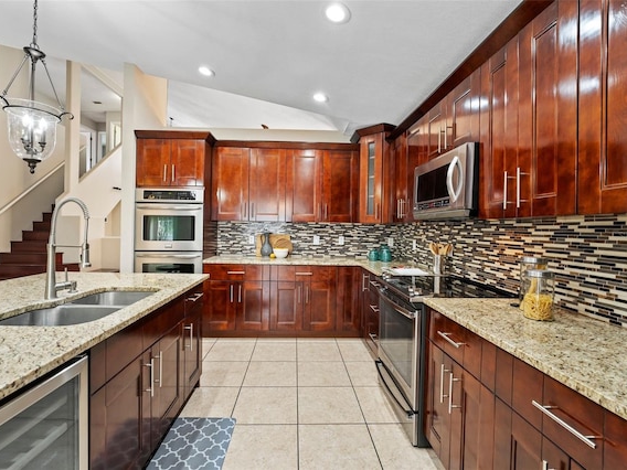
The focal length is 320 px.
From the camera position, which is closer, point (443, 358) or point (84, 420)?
point (84, 420)

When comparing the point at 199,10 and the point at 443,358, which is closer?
the point at 443,358

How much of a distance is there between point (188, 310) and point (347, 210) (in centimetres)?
247

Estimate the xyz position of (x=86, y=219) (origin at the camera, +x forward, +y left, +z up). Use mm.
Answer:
(1691, 1245, 88)

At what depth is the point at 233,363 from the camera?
3037mm

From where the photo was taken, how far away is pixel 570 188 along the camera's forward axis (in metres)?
1.27

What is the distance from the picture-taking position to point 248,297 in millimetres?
3733

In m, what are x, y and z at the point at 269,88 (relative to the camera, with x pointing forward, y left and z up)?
(3.21, 0.45, 1.50)

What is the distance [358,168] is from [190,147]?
2077 millimetres

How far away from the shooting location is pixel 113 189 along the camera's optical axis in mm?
5819

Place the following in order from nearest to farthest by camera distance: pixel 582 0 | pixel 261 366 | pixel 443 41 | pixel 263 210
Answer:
1. pixel 582 0
2. pixel 443 41
3. pixel 261 366
4. pixel 263 210

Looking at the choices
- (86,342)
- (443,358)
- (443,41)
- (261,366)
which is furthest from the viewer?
(261,366)

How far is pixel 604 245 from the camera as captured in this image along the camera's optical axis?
4.79 ft

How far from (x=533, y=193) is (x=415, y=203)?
4.20 feet

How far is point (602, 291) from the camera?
4.79 ft

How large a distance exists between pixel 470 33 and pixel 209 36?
1890 mm

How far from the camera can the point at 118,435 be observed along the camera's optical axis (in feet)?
4.31

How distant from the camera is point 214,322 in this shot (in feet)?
12.2

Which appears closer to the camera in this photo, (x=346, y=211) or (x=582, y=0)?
(x=582, y=0)

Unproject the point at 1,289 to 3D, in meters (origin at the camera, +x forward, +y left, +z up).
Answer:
(1.80, 1.84, -0.32)

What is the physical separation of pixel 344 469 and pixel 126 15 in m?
3.49

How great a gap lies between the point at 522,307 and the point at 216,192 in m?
3.47

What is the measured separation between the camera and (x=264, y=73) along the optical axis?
9.54 ft
